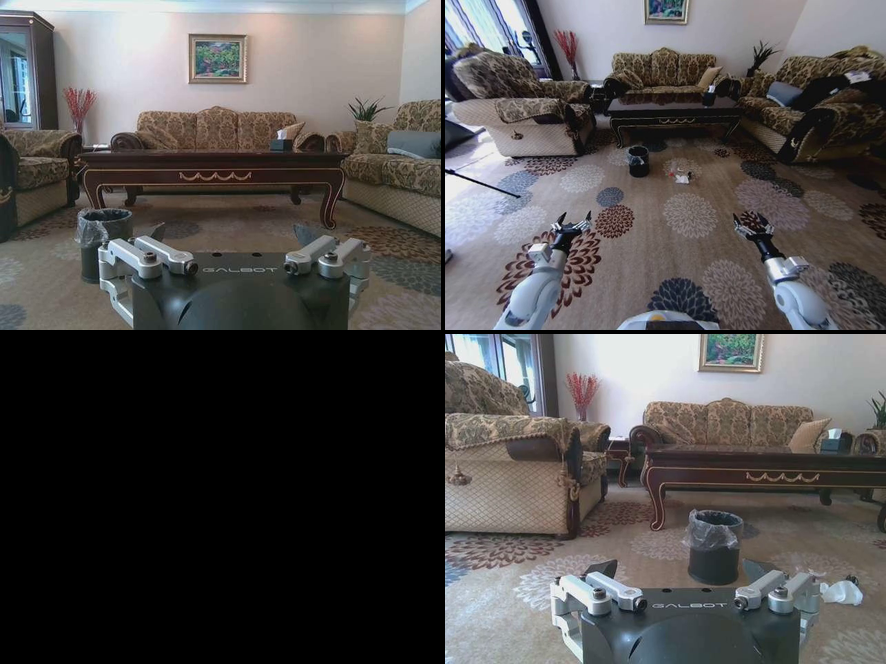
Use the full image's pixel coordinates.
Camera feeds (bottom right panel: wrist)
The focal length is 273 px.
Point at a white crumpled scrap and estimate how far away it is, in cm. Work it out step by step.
Position in the image: (842, 592)
Opposite edges: (840, 603), (842, 580)
Span in pixels = sqrt((842 - 840)^2 + (603 - 580)^2) = 23 px
True span ≈ 9.0 cm
Depth = focal length * true span / span in pixels = 273 * 9.0 / 23 = 106.8 cm
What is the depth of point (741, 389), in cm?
345.4
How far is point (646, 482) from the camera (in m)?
1.549
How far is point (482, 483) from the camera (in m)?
1.406
